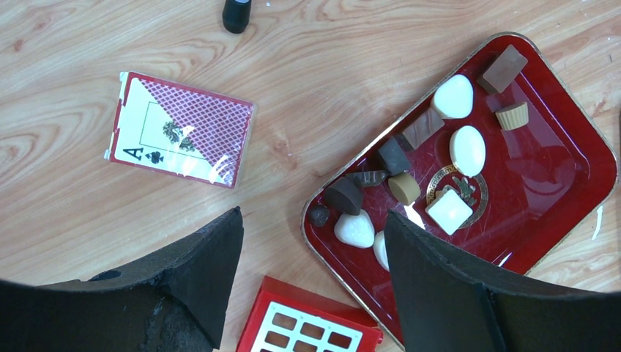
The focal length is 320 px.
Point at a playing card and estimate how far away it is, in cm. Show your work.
Position in the image: (181, 125)
Edge pixels: (116, 115), (244, 145)
Size in the image = √((244 − 116)² + (145 − 115)²) = 131 px
Actual size ≈ 9.1 cm
Distance from the camera = focal length × actual size / size in the image = 320 × 9.1 / 131 = 22.2 cm
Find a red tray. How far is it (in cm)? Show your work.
Position in the image: (546, 180)
Edge pixels: (398, 120), (529, 268)
Size in the image = √((529 − 398)² + (268 − 120)²) = 198 px
Actual size ≈ 16.5 cm
Distance from the camera = focal length × actual size / size in the image = 320 × 16.5 / 198 = 26.7 cm
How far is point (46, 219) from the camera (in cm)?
23.8
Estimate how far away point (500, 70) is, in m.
0.249
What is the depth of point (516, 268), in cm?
26.6
